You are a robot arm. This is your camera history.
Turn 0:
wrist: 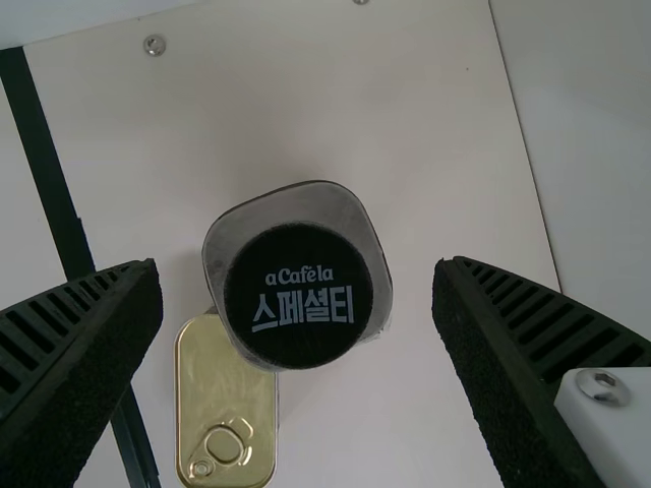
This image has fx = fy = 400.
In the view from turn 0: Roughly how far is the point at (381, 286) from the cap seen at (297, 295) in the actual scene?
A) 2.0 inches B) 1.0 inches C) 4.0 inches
A
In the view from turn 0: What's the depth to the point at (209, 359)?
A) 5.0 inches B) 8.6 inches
B
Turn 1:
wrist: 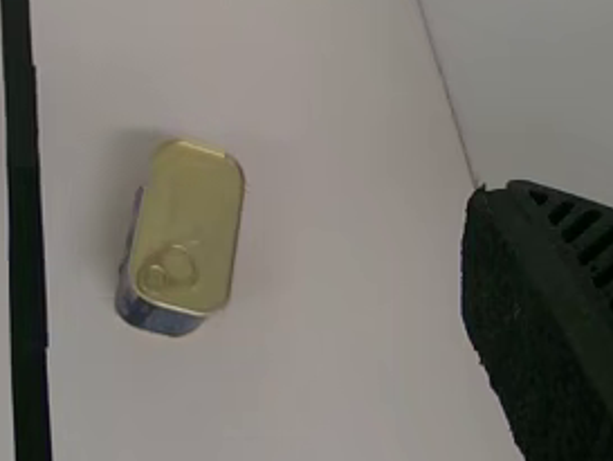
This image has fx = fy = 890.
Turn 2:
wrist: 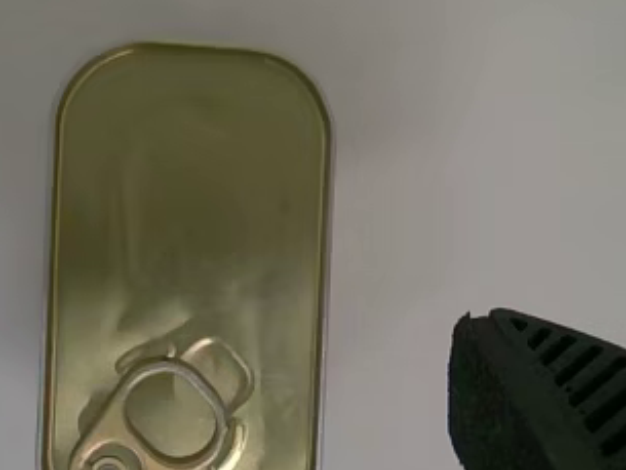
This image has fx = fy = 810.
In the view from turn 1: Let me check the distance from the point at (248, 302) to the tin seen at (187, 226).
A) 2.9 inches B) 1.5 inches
A
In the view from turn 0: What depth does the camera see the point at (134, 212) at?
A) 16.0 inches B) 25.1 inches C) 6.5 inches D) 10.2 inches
D
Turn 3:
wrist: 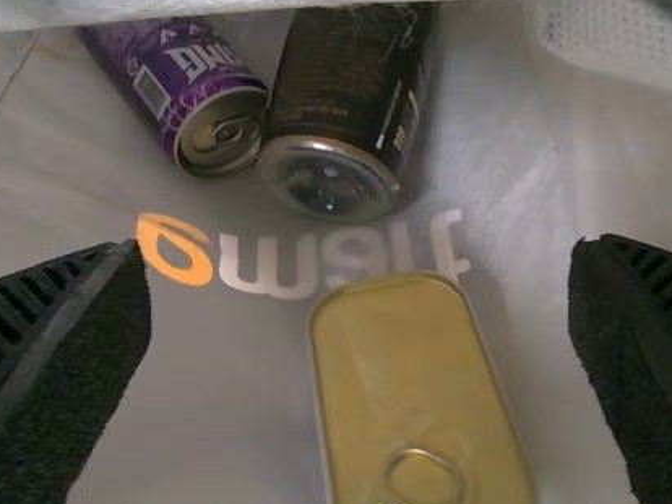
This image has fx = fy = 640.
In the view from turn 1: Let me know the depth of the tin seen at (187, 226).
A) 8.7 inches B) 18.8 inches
B
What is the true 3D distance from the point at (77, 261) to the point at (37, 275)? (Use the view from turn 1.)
0.9 inches
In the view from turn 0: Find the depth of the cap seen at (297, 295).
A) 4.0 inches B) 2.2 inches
A
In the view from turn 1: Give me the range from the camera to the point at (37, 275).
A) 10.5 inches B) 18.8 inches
B
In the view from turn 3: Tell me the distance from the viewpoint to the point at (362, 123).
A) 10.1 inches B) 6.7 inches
A
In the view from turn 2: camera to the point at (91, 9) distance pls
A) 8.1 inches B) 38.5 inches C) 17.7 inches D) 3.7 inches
A
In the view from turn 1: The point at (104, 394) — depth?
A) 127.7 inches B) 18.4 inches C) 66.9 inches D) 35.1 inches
B
